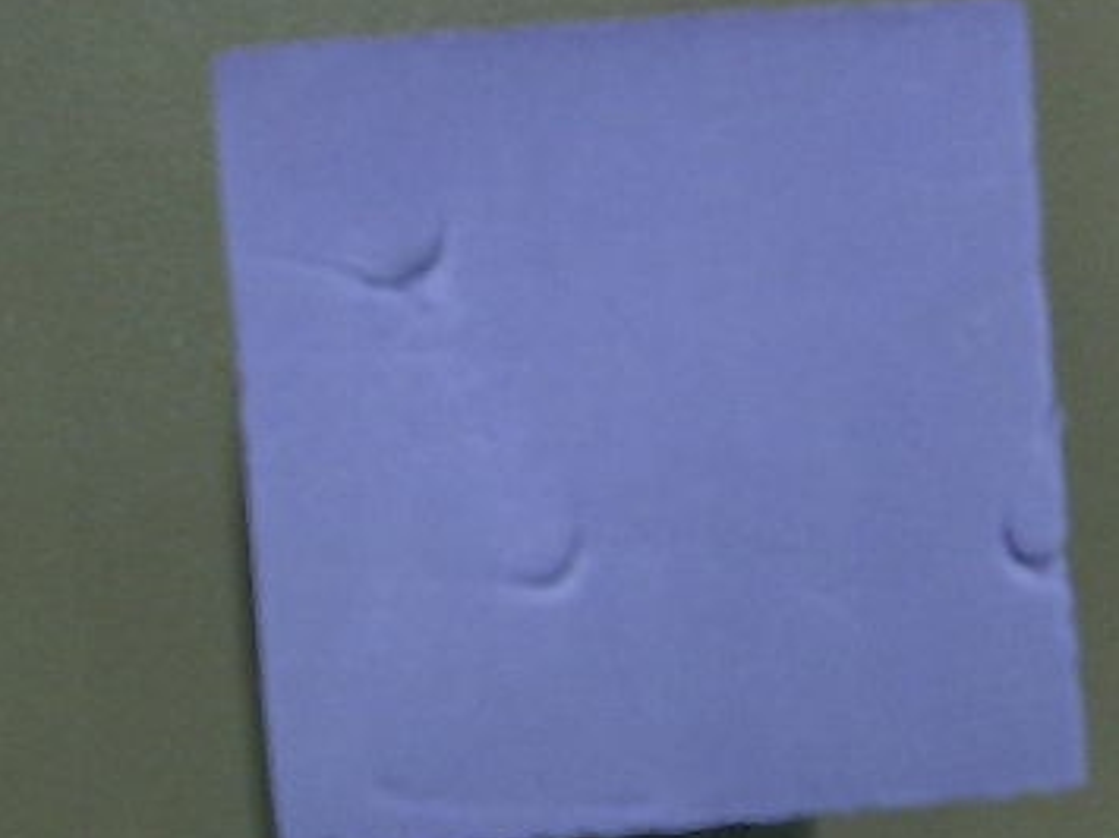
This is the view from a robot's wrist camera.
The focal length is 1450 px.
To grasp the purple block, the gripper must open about 6.0 cm.
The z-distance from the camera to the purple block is 10.7 cm.
